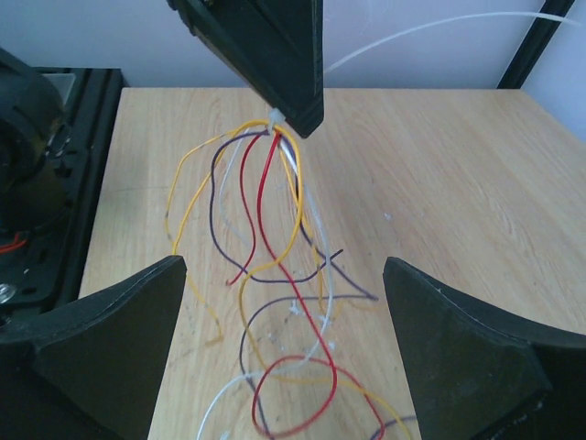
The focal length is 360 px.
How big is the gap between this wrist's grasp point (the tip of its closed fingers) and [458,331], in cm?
7.7

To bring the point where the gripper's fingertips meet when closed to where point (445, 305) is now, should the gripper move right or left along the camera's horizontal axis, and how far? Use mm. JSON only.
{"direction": "right", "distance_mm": 45}

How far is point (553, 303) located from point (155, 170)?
45.3 centimetres

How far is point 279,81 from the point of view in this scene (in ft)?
0.552

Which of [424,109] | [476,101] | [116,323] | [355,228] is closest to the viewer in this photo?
[116,323]

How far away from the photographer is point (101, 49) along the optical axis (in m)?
0.544

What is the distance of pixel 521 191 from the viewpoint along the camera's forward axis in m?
0.475

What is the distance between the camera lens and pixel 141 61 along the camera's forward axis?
0.567 metres

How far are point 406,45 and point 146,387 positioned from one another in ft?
2.226

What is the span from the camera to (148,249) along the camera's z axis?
1.136ft

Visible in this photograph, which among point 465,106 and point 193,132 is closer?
point 193,132

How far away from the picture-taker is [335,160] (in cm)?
47.3

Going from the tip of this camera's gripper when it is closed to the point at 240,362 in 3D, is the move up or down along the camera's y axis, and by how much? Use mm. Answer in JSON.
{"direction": "down", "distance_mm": 94}

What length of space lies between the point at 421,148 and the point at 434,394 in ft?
1.525

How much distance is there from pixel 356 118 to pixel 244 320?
366 millimetres

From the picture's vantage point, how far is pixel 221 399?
266 mm

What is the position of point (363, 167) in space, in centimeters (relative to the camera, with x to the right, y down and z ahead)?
(9.0, -7.2, 47.1)

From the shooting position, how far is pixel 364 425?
26.5 centimetres

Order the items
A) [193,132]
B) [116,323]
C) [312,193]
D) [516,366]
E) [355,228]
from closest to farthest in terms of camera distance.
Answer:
1. [516,366]
2. [116,323]
3. [355,228]
4. [312,193]
5. [193,132]

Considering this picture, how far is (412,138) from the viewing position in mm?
529

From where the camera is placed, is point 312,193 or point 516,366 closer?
point 516,366

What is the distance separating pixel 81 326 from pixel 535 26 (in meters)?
0.822

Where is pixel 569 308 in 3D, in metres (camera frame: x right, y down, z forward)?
(0.275, 0.087, 0.357)

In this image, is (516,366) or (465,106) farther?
(465,106)

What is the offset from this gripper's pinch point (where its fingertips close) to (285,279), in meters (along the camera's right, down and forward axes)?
(-0.004, 0.036, 0.193)

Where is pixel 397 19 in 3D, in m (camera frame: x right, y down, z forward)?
(0.171, -0.336, 0.593)

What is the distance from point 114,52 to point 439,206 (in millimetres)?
527
